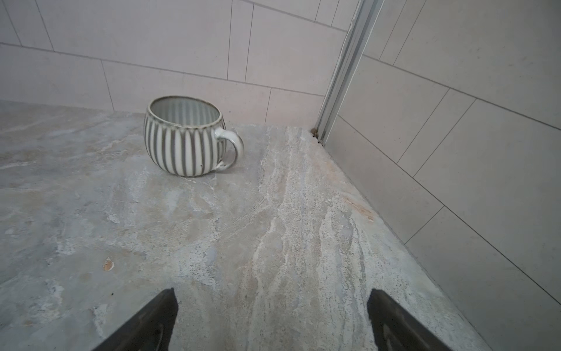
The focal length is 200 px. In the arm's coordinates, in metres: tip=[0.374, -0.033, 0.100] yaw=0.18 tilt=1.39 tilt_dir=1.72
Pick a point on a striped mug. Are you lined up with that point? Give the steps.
Striped mug: pixel (185, 137)
Spot straight below the gripper: below the image
Offset right in the image ≈ -0.095 m
Offset up in the image ≈ 0.168 m
Image right, in the arm's axes = (cos(yaw), sin(yaw)) = (cos(0.18), sin(0.18)) = (0.984, 0.179)
Image up, in the arm's axes = (-sin(yaw), cos(yaw)) = (-0.179, 0.984)
Move = offset right × image right + offset up × image up = -0.095 × (0.984, 0.179) + 0.168 × (-0.179, 0.984) = (-0.124, 0.148) m
Target = tip + move = (0.374, -0.033) + (-0.124, 0.148) = (0.250, 0.115) m
Length of the move = √((-0.124)² + 0.148²) = 0.193 m
Lined up (within 0.02 m)? 0.193 ≥ 0.02, so no
